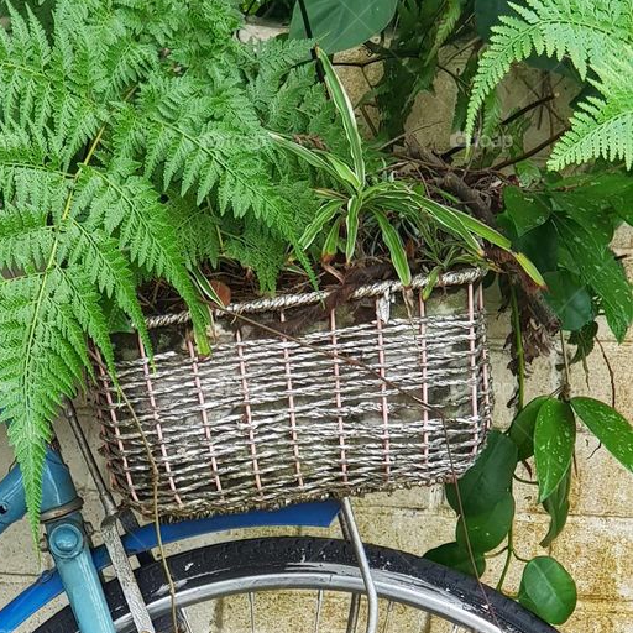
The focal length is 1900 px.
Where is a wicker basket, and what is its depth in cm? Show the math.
Position in the image: (304, 399)
Endpoints: (105, 448), (485, 359)
Apparent span = sqrt((485 - 105)^2 + (448 - 359)^2) = 390 px
Physical span ≈ 33.2 cm
Distance = focal length * physical span / apparent span = 1900 * 33.2 / 390 = 161.7 cm
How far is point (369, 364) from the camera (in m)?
1.605
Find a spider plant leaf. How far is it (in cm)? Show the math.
Position in the image: (344, 114)
Endpoints: (320, 47), (365, 184)
Apparent span = sqrt((365 - 320)^2 + (184 - 47)^2) = 144 px
Physical span ≈ 12.4 cm
Distance = focal length * physical span / apparent span = 1900 * 12.4 / 144 = 163.6 cm
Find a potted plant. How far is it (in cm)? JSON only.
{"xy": [140, 157], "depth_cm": 155.4}
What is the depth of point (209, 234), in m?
1.576
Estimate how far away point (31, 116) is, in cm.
154.6
